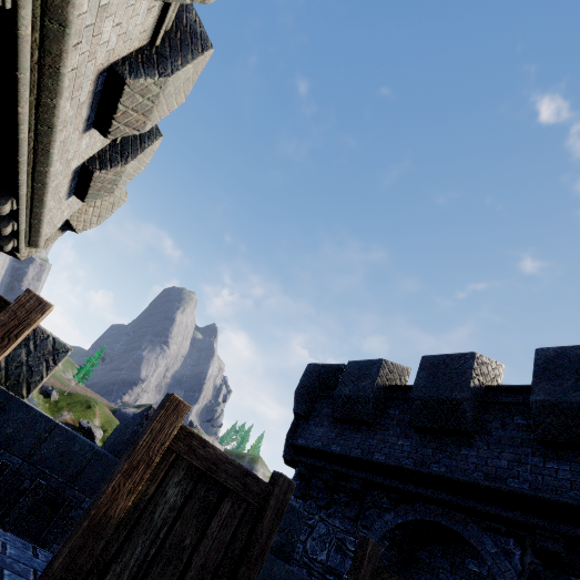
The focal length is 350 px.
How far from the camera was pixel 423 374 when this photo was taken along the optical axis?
28.8 ft

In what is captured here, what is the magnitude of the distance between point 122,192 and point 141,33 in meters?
5.92

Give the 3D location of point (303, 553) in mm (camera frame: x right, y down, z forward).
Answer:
(300, 6485, 8857)

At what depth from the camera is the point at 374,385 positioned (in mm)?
9719

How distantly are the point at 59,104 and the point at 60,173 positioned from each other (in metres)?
2.20

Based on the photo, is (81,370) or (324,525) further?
(81,370)

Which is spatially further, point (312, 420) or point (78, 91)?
point (312, 420)

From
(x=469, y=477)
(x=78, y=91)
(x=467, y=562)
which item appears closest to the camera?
(x=78, y=91)

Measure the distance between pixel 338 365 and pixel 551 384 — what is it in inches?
262

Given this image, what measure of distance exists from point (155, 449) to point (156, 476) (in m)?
0.17

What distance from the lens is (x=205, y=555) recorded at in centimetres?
218

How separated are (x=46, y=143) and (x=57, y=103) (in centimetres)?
87

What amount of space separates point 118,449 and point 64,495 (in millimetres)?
1125

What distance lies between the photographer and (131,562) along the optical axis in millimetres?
1939

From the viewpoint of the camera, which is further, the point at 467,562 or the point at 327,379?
the point at 327,379

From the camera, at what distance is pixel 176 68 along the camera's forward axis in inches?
194

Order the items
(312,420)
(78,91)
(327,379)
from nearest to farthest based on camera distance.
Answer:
(78,91), (312,420), (327,379)

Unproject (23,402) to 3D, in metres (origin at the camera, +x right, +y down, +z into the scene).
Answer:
(-3.70, 1.55, 4.76)

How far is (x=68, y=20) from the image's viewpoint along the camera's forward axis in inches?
119

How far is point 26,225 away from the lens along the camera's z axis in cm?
681

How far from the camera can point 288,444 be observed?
1120 cm

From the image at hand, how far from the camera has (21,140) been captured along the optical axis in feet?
13.6

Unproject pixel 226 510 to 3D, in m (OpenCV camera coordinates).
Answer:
(-0.42, 1.44, 2.32)
